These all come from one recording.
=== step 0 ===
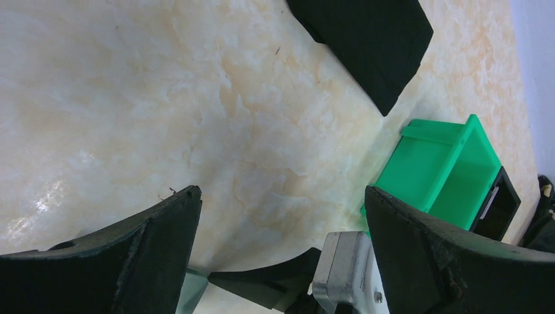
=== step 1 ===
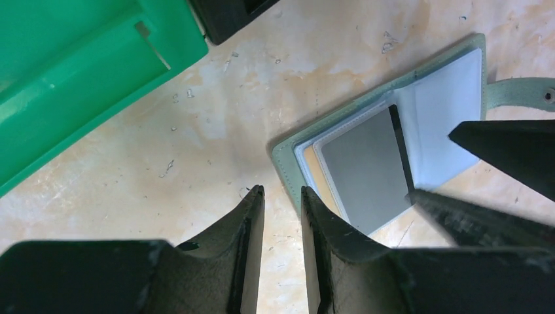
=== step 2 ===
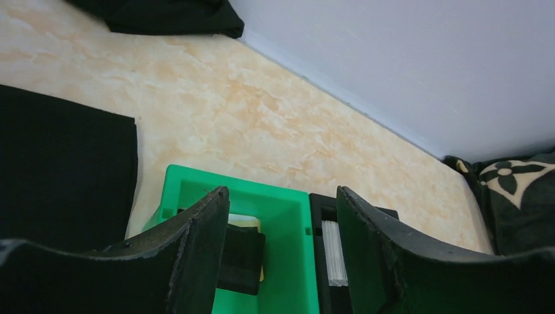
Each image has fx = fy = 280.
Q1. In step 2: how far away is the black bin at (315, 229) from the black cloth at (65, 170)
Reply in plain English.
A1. The straight-line distance between the black cloth at (65, 170) and the black bin at (315, 229) is 0.203 m.

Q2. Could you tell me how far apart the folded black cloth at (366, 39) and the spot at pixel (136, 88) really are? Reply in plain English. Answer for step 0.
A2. The folded black cloth at (366, 39) and the spot at pixel (136, 88) sit about 0.229 m from each other.

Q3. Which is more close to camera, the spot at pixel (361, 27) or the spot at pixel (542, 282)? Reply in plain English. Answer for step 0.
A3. In the depth comparison of the spot at pixel (361, 27) and the spot at pixel (542, 282), the closer one is the spot at pixel (542, 282).

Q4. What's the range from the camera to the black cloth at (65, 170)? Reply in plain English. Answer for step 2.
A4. Seen from the camera, the black cloth at (65, 170) lies at a depth of 0.216 m.

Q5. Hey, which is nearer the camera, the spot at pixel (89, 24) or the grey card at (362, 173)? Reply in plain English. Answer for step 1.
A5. For the spot at pixel (89, 24) versus the grey card at (362, 173), closer to the camera is the spot at pixel (89, 24).

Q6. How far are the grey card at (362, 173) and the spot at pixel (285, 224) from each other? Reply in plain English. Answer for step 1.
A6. From the grey card at (362, 173) to the spot at pixel (285, 224) it is 0.061 m.

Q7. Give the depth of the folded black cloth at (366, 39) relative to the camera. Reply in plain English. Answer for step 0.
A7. From the lens, the folded black cloth at (366, 39) is about 0.298 m away.

